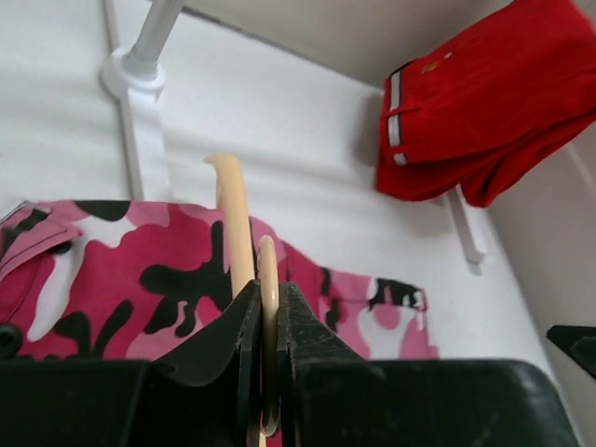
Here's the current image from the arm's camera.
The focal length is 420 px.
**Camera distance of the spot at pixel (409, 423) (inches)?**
1.2 in

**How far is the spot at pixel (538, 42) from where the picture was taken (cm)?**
51.1 cm

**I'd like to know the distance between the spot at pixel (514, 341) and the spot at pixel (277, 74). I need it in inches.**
20.1 in

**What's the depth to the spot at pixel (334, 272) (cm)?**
44.1 cm

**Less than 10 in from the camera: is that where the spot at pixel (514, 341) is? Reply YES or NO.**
NO

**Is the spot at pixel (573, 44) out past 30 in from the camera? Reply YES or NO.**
NO

